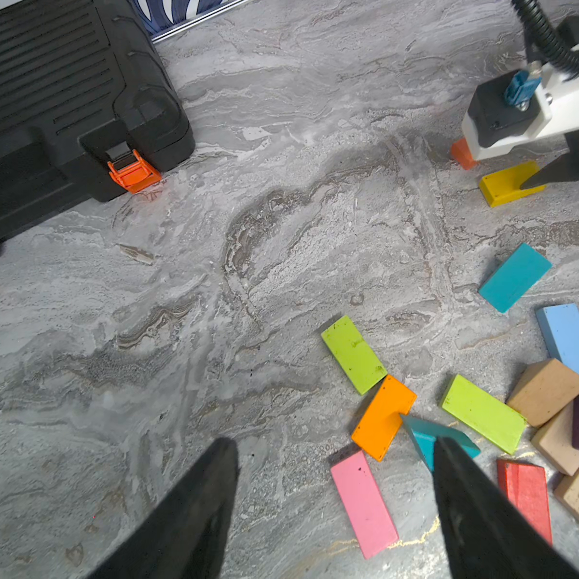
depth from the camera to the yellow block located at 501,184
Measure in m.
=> 0.330 m.
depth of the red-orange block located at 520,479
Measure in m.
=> 0.244 m.
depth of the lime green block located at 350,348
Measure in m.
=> 0.286 m.
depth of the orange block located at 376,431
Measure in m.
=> 0.263 m.
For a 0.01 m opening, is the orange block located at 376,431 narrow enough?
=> no
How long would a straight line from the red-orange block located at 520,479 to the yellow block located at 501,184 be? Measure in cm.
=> It's about 24.8 cm.
